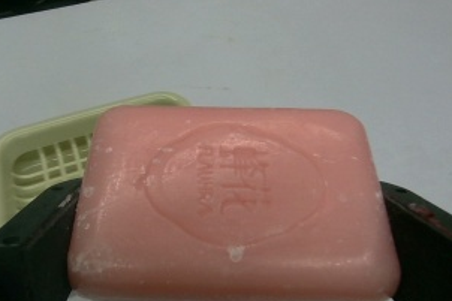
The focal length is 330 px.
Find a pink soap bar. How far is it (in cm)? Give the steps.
Pixel: (231, 216)
Endpoints: (79, 202), (383, 209)
Size in the image = sqrt((383 - 79)^2 + (209 - 202)^2) = 304 px
Actual size: about 7.2 cm
Distance from the camera = focal length * actual size / size in the image = 330 * 7.2 / 304 = 7.8 cm
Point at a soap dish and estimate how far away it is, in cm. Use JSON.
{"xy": [36, 157], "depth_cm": 19.6}
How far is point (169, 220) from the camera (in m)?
0.073
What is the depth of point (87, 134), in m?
0.202
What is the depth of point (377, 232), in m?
0.072
